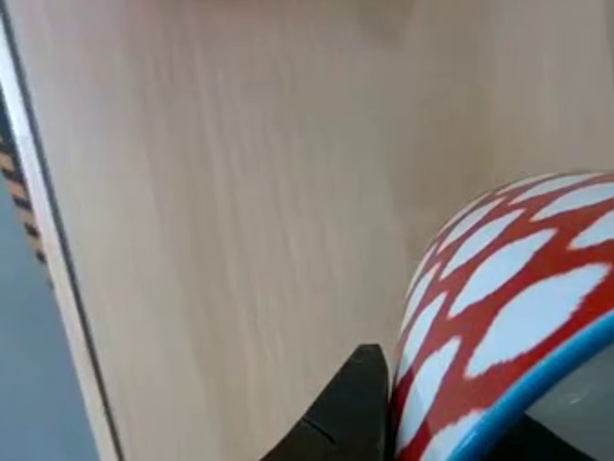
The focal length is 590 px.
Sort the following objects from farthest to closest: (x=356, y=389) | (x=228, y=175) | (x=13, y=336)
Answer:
(x=13, y=336), (x=228, y=175), (x=356, y=389)

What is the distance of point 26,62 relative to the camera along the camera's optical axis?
0.222 m

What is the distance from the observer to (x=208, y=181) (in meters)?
0.207

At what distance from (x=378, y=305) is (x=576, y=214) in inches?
4.44

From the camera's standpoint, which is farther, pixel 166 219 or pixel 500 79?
pixel 166 219

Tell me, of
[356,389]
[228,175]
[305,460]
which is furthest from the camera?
[228,175]

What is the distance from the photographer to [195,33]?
0.665ft

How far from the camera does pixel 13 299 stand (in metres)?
1.308

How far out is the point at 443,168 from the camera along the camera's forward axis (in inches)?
7.26

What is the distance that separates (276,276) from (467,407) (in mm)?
144

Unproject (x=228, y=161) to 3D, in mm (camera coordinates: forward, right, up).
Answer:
(204, -26, 23)

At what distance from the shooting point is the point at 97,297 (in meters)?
0.224

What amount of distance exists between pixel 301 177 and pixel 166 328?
0.247 feet

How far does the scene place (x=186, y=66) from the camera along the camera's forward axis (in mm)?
205

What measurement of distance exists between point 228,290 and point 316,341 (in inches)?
1.40

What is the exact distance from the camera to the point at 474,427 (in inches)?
2.32

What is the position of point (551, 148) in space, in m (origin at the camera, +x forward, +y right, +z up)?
(0.175, 0.074, 0.025)

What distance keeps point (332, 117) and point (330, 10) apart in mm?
33

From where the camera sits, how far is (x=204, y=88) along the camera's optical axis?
0.204 metres

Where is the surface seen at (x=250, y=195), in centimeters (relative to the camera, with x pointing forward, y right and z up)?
(20.3, -1.9, 1.1)

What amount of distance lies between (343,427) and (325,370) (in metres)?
0.133

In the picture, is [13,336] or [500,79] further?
[13,336]

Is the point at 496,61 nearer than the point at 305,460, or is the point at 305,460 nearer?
the point at 305,460
